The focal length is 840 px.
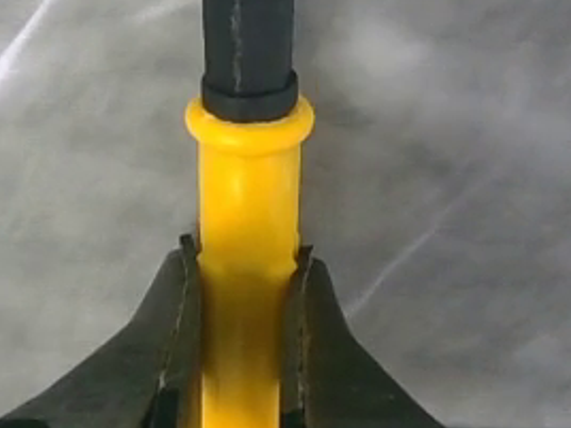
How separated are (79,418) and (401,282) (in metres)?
0.09

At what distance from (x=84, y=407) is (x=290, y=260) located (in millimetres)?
54

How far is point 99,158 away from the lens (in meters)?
0.14

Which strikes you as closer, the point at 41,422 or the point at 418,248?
the point at 41,422

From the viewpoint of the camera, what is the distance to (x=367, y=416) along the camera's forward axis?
81mm

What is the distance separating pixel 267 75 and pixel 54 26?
39mm

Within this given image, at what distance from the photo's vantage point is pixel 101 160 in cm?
14.4

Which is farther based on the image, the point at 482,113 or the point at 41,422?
the point at 482,113

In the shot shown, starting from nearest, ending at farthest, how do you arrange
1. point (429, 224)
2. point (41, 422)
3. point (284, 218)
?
point (41, 422)
point (284, 218)
point (429, 224)

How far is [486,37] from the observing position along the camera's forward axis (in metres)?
0.13

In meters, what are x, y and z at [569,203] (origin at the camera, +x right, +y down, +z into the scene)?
(0.049, -0.002, 0.146)

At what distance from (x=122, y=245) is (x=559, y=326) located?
8.3cm

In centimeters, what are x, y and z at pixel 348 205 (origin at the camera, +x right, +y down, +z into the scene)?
(1.1, -0.2, 14.7)

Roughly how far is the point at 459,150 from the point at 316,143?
2.4cm

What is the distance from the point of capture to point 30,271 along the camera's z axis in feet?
0.51

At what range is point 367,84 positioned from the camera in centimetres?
13.5

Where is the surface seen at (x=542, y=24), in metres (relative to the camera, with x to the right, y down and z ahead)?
(0.040, -0.030, 0.129)

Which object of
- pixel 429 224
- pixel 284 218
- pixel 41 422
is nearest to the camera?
pixel 41 422

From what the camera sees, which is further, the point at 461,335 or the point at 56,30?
the point at 461,335

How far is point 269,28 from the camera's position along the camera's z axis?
0.371 ft

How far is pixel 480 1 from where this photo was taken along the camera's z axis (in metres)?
0.13

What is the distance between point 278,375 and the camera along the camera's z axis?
137mm

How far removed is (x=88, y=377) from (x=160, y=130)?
58 mm
